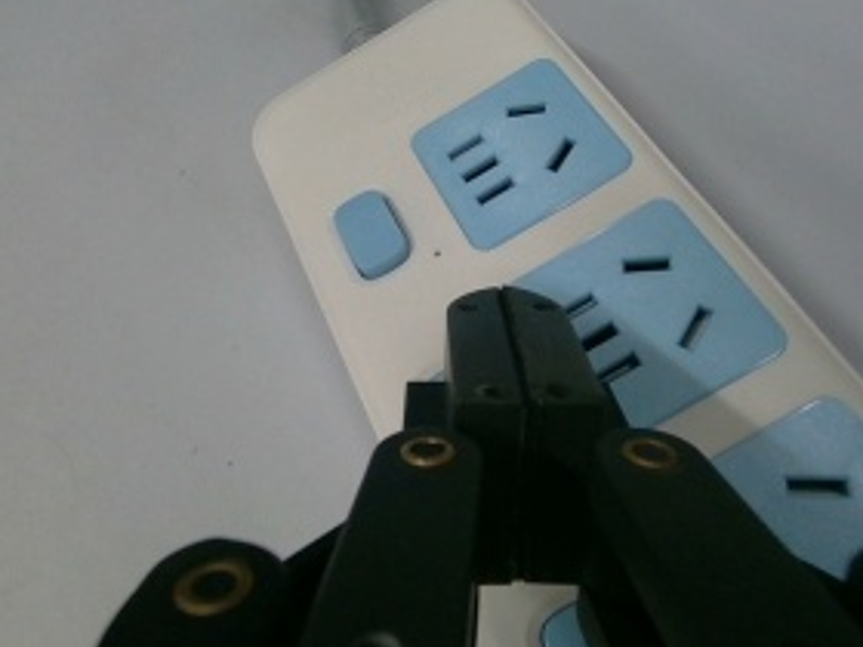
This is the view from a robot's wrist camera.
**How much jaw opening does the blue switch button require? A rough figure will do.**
I'd estimate 1 centimeter.

